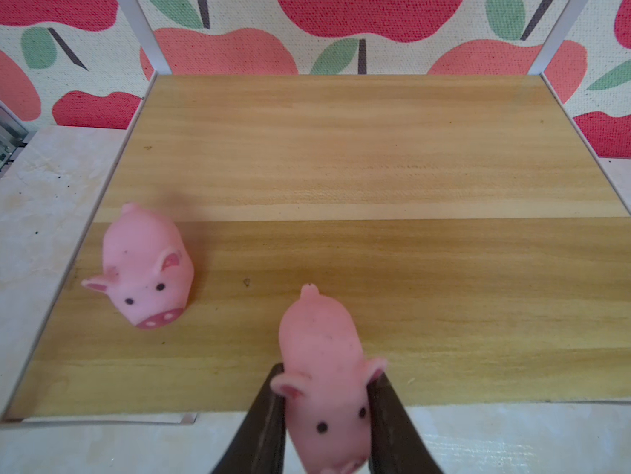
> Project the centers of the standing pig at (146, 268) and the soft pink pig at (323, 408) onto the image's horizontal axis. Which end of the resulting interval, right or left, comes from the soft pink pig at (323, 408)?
right
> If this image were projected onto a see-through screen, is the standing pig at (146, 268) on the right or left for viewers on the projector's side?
left
